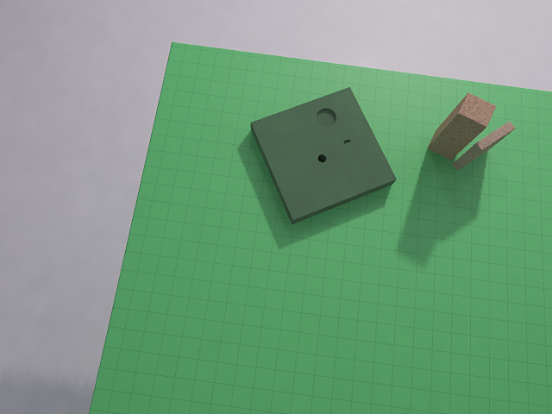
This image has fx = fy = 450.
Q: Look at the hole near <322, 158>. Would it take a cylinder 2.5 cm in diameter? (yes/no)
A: No.
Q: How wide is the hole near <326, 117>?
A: 3.1 cm.
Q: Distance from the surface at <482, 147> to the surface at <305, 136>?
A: 25.2 cm.
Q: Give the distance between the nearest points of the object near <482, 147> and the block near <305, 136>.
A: 10.4 cm.
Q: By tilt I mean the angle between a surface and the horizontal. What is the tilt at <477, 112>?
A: 0°.
